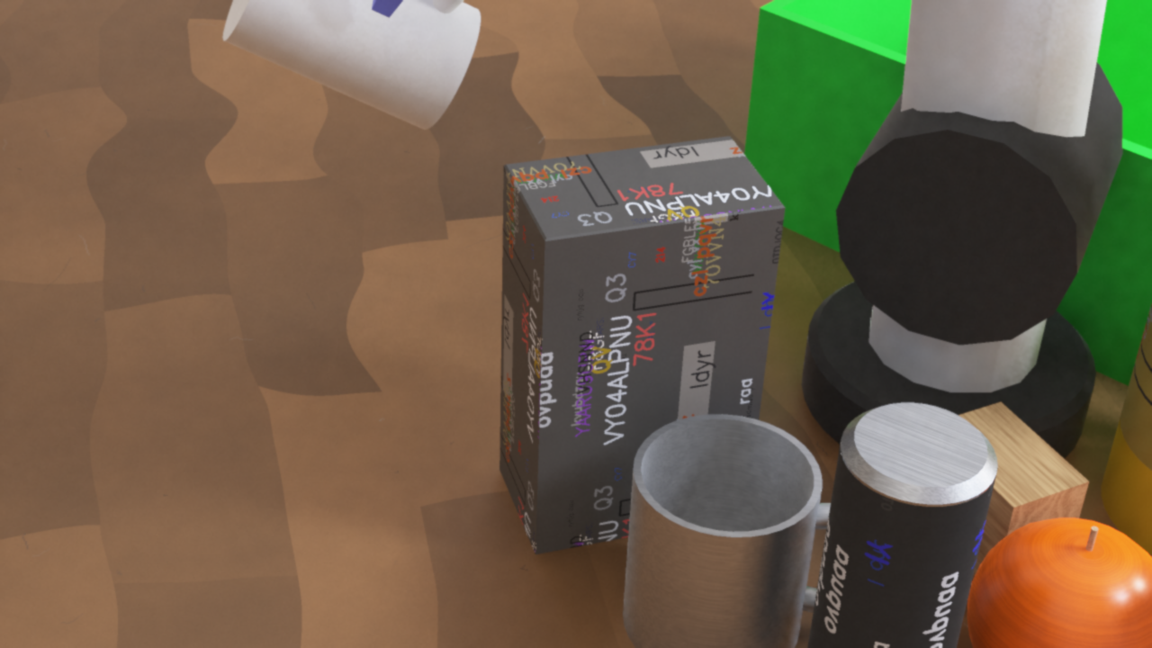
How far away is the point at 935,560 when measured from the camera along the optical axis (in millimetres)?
584

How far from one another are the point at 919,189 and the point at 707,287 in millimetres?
104

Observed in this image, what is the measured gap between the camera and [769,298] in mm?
688

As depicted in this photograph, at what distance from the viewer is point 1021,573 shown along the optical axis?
0.641 metres

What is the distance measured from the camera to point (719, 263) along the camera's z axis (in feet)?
2.199

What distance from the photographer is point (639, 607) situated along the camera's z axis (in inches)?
26.62

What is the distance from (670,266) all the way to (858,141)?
262mm

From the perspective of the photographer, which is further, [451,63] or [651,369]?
[451,63]

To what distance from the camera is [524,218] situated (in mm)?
664

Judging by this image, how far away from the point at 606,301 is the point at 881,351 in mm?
183

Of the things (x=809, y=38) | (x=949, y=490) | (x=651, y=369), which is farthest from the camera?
(x=809, y=38)

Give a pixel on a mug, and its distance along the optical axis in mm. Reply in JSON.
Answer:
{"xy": [718, 568], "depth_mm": 640}

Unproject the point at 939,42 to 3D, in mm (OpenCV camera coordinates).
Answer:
(146, -113, 696)

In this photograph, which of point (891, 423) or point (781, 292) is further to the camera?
point (781, 292)

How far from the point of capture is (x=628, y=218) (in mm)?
653

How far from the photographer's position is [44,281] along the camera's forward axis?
0.883 meters

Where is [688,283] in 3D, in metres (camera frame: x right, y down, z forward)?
(0.043, -0.016, 0.671)

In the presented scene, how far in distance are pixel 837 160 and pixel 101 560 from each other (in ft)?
1.390
